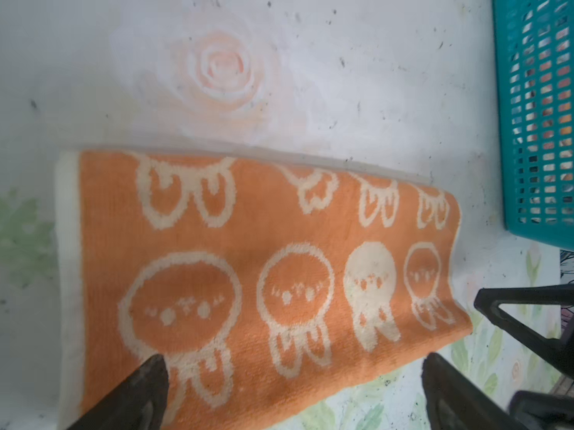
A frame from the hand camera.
Q1. Could you work out how far sideways the hand needs to shift to line up with the green basket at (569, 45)? In cm, please. Leave out the unit. Count right as positive.
A1. 25.8

Q2. Which horizontal and vertical shift centers the end effector on the orange rabbit-print terry towel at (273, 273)? In cm, please. Leave out the unit. Count right and down as positive.
A2. -1.1, -0.4

Q3. Measure how far the green basket sits above or below the gripper's centerline in the wrist view. In cm, please. Leave out the unit. Count down as positive.
A3. -11.7

Q4. How far ahead of your fingertips is the orange rabbit-print terry towel, counting only the way the gripper faces? In cm, please. Leave out the unit.
A4. 5.0

